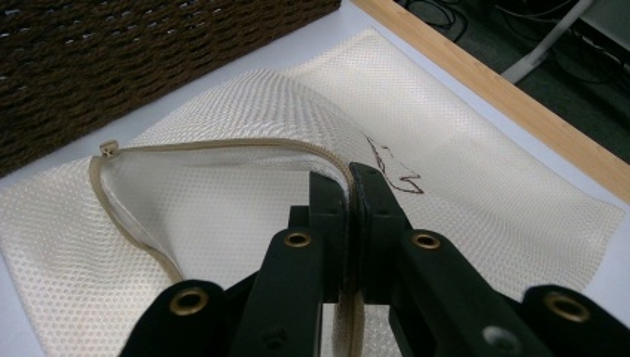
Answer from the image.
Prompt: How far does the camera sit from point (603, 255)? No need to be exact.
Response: The depth is 27 cm.

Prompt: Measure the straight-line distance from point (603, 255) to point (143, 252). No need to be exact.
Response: The distance is about 36 cm.

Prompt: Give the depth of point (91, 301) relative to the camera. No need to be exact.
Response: Looks like 20 cm.

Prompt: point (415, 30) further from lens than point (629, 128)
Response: no

